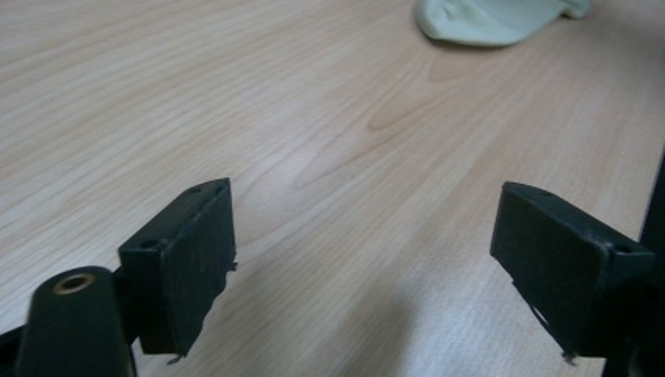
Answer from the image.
camera range to point (521, 228) - 8.3 cm
camera range to point (465, 354) - 11.0 cm
camera range to point (90, 139) - 12.8 cm
camera range to point (41, 98) - 13.4 cm
camera range to point (140, 165) - 12.6 cm
camera range to point (618, 146) - 19.1 cm
point (394, 193) to point (140, 165) dist - 9.9 cm
